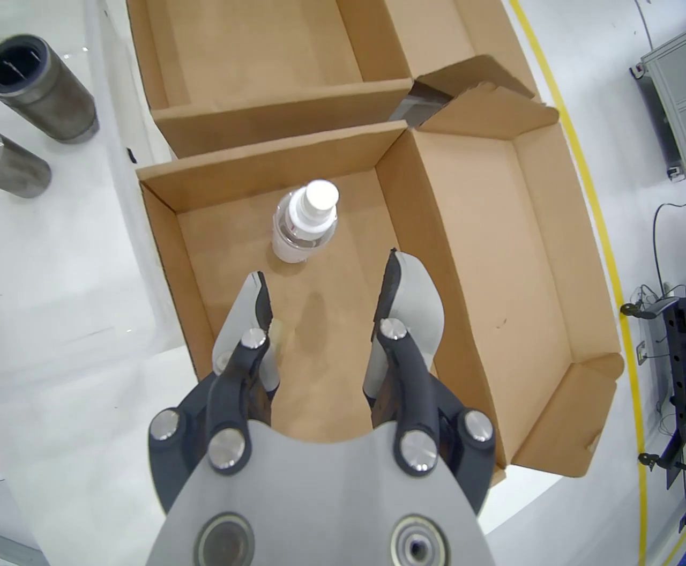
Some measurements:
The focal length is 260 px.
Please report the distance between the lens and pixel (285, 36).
~10.0 in.

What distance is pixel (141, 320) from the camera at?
~8.6 in.

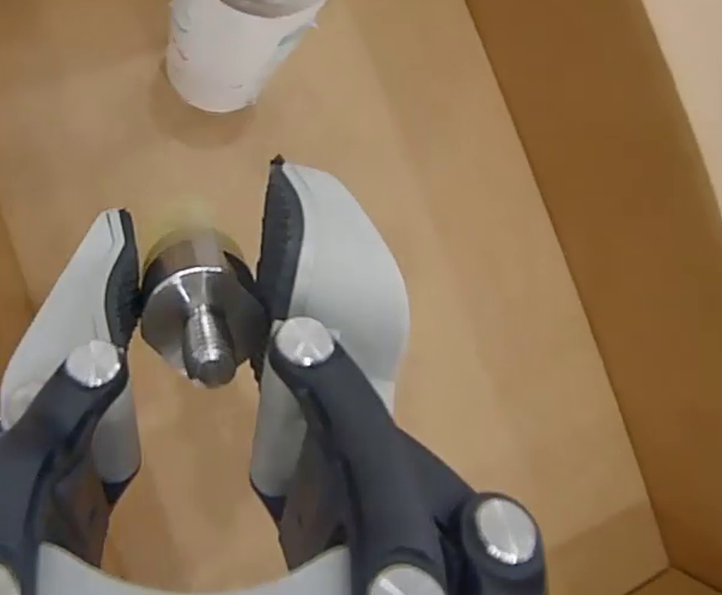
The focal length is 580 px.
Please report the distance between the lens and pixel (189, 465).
~8.0 in.

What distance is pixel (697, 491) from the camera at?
~9.8 in.

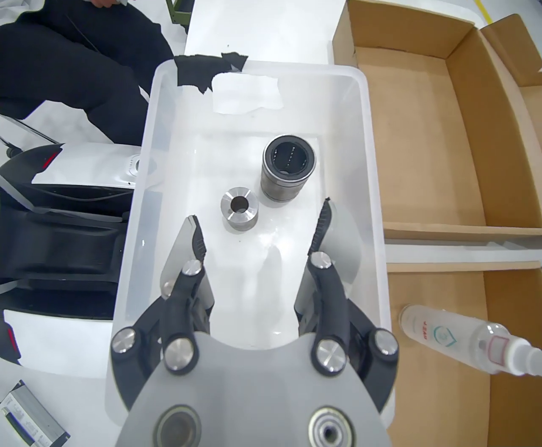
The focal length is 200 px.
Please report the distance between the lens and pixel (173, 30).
~41.7 in.

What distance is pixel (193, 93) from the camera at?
~8.3 in.

